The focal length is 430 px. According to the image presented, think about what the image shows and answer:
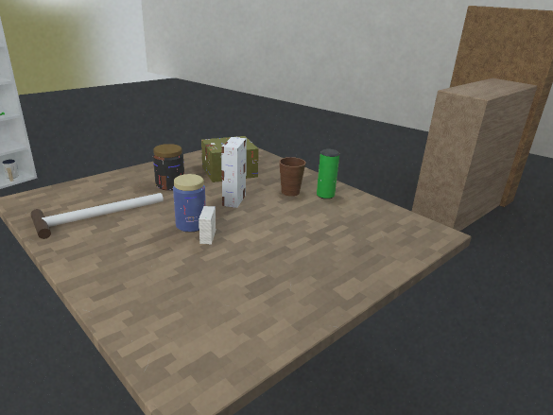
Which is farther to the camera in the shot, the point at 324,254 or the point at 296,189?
the point at 296,189

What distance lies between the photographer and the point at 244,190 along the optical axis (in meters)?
1.216

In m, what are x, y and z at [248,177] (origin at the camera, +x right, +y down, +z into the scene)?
(-0.088, -0.094, 1.348)

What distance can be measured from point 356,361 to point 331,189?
730mm

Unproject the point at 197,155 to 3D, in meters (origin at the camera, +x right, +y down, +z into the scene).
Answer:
(-0.276, -0.180, 1.509)

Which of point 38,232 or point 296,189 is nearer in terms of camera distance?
point 38,232

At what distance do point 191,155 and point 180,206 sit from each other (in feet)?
1.749

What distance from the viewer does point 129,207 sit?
1120mm

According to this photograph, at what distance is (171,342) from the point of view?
2.359ft

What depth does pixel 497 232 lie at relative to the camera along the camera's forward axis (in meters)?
2.526

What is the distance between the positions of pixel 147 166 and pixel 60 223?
41.3 centimetres

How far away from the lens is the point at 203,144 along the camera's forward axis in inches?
53.10

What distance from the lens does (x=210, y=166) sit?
1.308 metres

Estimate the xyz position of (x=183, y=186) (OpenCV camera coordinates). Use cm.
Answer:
(-21.0, -4.7, 98.5)

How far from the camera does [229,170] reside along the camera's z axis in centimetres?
112.3

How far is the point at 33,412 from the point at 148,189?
800mm

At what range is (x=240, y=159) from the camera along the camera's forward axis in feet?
3.718

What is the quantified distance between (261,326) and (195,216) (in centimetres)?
35.9

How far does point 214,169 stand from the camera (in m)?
1.293

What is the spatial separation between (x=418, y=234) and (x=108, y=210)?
2.552 feet
